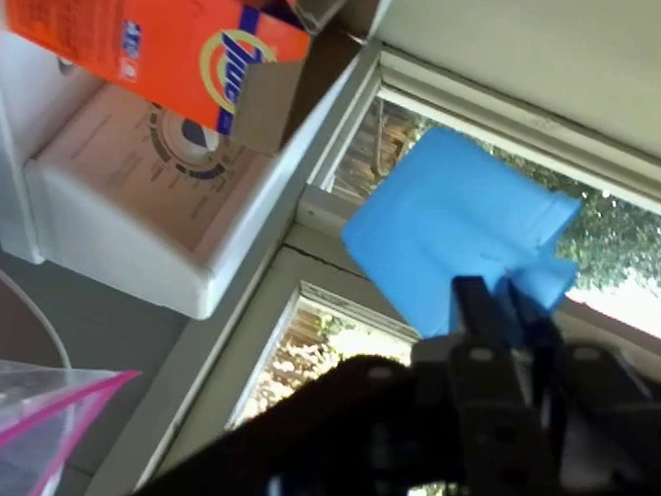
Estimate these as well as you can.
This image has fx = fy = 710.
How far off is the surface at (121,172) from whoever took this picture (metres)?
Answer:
0.630 m
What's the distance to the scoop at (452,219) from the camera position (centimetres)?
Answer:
17.8 cm
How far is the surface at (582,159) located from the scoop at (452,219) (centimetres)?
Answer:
121.9 cm
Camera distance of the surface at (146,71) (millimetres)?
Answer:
507 mm
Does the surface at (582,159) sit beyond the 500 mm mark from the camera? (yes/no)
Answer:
Yes
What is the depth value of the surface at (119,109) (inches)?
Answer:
25.7 in
